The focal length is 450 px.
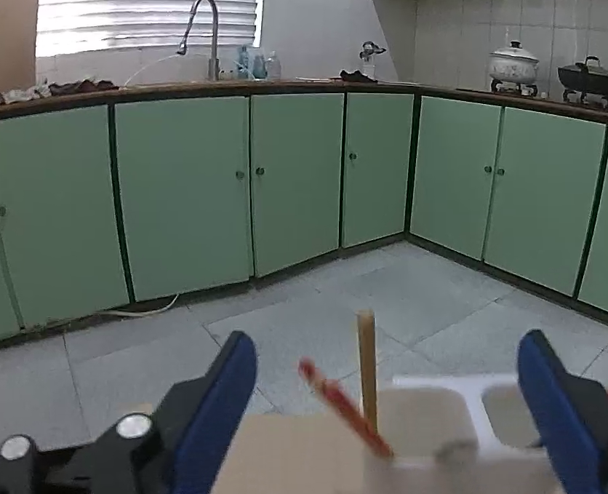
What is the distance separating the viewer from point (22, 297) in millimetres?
1267

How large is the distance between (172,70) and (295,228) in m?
0.902

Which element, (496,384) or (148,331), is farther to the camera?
(148,331)

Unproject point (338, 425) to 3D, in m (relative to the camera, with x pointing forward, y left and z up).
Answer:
(0.411, -0.029, -0.173)

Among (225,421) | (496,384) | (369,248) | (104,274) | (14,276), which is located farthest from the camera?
(369,248)

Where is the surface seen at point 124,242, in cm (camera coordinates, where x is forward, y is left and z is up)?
(142.8, 60.9, 1.0)

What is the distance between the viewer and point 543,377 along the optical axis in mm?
96

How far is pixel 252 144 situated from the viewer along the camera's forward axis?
5.118 feet

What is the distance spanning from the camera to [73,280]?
136.0 centimetres

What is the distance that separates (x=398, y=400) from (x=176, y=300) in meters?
1.478

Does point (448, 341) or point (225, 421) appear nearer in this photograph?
point (225, 421)

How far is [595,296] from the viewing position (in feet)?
4.652

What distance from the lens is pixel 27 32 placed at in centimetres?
118.5

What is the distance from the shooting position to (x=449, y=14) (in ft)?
7.522

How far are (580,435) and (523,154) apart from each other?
68.20 inches

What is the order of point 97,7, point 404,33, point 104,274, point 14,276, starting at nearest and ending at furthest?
point 14,276, point 104,274, point 97,7, point 404,33

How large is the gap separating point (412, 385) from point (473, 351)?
1164 mm

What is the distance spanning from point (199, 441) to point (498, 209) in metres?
1.842

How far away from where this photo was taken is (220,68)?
6.433ft

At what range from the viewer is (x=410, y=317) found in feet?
5.073

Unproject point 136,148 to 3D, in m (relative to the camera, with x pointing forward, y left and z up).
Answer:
(1.347, 0.548, 0.304)

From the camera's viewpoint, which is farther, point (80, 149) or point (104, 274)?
point (104, 274)

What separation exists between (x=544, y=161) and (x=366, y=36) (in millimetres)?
1347
